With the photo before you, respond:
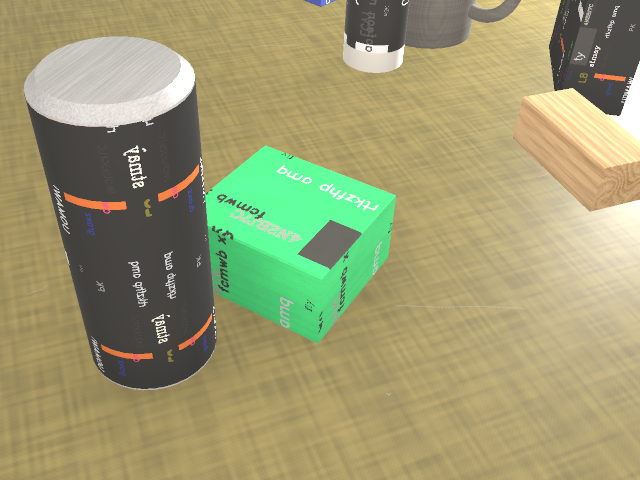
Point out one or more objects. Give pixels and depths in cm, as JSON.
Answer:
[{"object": "can", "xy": [129, 203], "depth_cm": 23.2}, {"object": "block", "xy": [580, 148], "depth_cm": 39.7}]

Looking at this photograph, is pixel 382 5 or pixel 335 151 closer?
pixel 335 151

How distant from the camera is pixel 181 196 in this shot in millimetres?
243

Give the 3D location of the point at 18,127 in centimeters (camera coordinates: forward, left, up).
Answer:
(44.4, 18.4, 6.9)

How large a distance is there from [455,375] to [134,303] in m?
0.139

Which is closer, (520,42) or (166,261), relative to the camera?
(166,261)

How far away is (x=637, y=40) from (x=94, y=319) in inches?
14.28

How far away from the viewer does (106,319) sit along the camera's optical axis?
269 mm

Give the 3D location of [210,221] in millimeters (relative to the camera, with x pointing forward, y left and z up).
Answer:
(319, 48, 8)

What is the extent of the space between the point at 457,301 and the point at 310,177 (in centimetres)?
9.2

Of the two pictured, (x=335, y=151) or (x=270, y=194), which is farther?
(x=335, y=151)

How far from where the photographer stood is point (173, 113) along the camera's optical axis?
0.223 m

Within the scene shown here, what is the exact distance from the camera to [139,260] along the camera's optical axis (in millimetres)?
249

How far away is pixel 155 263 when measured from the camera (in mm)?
252

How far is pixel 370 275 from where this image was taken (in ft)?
1.152

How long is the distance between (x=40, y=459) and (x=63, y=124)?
0.442ft

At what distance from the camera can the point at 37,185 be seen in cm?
40.1

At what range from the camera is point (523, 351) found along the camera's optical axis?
323mm
